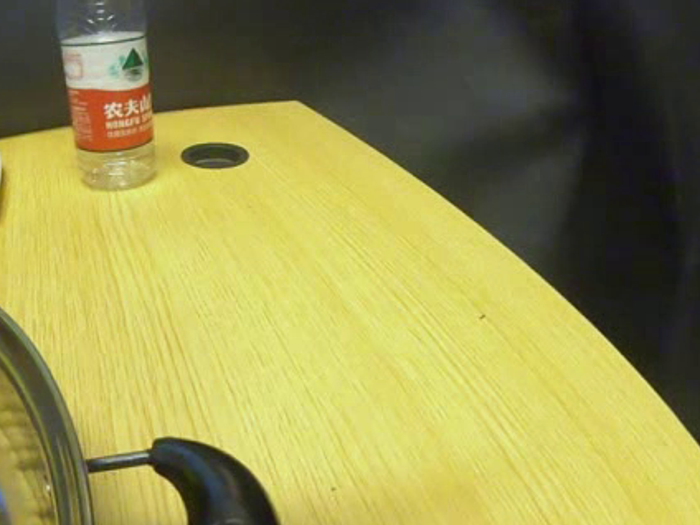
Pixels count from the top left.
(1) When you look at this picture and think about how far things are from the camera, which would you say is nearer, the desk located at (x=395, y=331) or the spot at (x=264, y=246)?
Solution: That would be the desk located at (x=395, y=331).
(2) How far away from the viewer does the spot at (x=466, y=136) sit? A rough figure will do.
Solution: The camera is 619 mm from the spot at (x=466, y=136).
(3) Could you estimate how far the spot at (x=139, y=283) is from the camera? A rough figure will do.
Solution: It's about 263 mm away.
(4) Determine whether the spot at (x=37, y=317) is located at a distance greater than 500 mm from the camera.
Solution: No.
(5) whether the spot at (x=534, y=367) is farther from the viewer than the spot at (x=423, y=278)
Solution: No.
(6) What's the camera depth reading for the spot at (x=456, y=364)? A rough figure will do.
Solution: It's roughly 244 mm from the lens.
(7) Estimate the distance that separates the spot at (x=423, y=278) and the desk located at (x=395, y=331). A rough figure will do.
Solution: My estimate is 55 mm.
